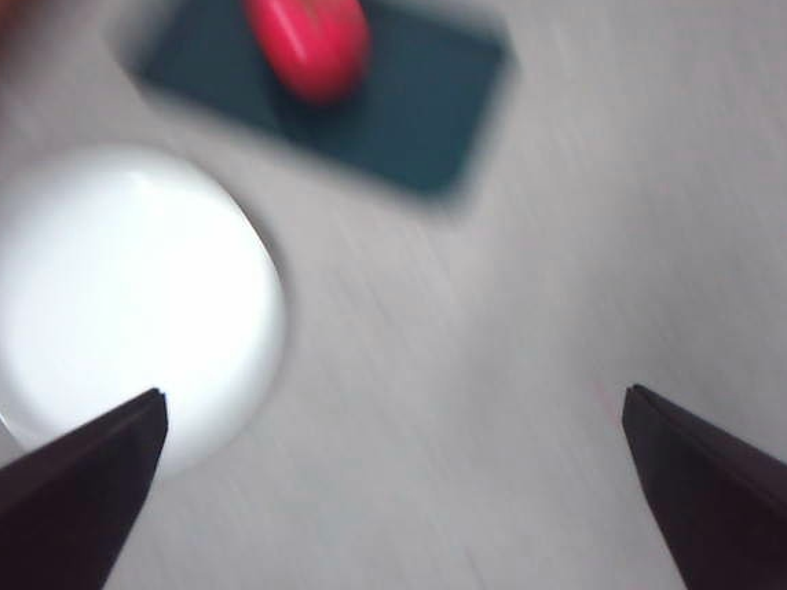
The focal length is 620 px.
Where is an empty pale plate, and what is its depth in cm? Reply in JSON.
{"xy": [124, 303], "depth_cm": 40.1}
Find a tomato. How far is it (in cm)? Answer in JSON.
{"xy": [308, 15], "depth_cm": 40.4}
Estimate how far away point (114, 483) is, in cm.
10.4
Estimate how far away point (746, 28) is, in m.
0.526
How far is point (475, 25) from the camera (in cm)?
49.7
